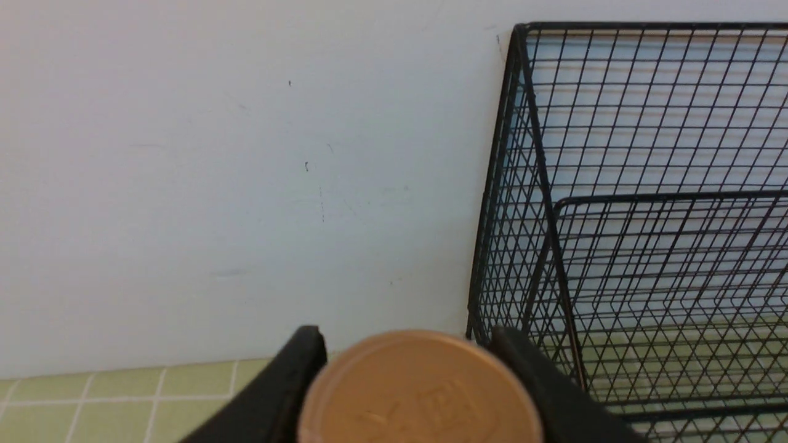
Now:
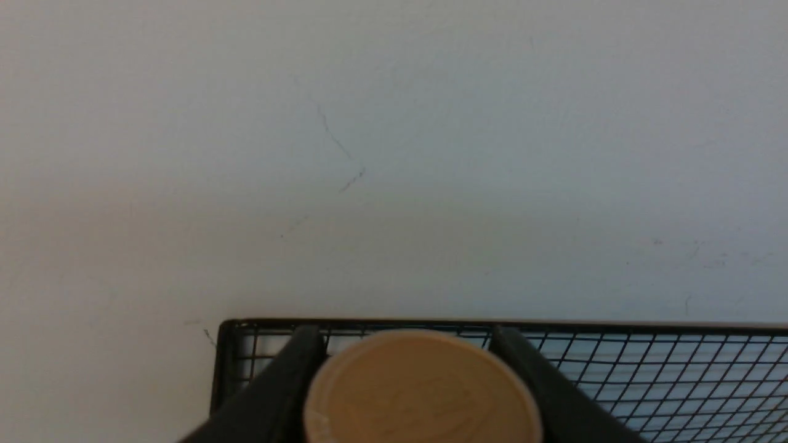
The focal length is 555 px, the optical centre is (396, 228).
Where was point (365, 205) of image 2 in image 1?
out of view
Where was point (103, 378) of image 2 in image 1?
[428, 90]
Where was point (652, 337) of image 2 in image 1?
out of view
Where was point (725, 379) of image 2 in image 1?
out of view
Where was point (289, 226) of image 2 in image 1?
out of view
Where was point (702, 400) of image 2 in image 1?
out of view
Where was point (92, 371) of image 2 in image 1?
[423, 83]
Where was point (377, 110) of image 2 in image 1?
out of view
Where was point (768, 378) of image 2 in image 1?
out of view
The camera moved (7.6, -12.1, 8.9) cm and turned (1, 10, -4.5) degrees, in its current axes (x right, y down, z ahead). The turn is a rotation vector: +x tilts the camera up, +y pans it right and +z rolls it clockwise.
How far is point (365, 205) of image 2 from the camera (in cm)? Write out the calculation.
Match in image 1: out of view, so can't triangulate
Depth ~ 17.7 cm
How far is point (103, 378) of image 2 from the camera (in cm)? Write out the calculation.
Match in image 1: (428, 90)
Lens distortion: small
Corrected for the turn = (428, 90) rotated by (-1, -10, 4.5) degrees = (341, 99)
Disparity in y = 99 - 378 = -279 px
Pixels from centre = 99 - 228 = -129 px
Depth = (focal length * move down - pixels from centre * move ahead) / disparity = (555 * (-12.1) - (-129) * 8.9) / (-279) = (-6715.5 - (-1148.1)) / (-279) = -5567.4 / (-279) = 20.0 cm
